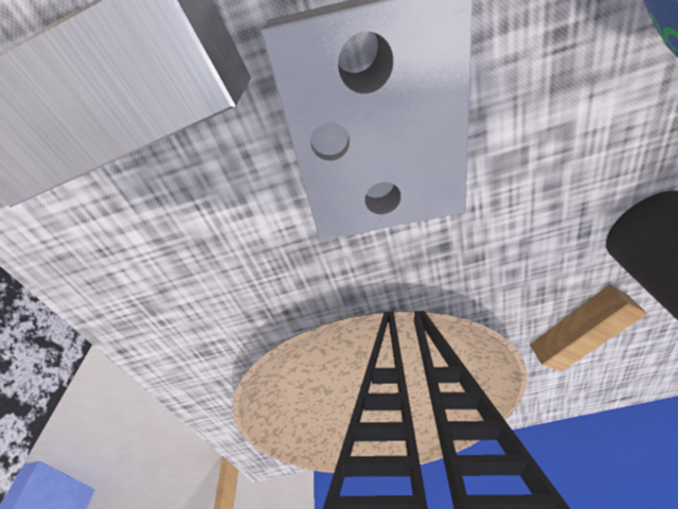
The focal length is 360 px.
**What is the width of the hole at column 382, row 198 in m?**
Roughly 0.013 m.

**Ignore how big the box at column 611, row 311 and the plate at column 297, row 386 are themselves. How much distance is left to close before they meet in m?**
Roughly 0.011 m.

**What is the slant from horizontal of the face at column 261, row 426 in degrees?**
Roughly 37 deg.

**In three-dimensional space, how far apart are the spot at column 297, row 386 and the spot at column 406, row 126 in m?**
Roughly 0.191 m.

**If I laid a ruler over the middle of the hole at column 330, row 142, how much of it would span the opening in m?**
Roughly 0.013 m.

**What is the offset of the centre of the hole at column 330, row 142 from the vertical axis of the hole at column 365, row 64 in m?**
Roughly 0.025 m.

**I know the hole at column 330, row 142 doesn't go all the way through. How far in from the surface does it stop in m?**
Roughly 0.005 m.

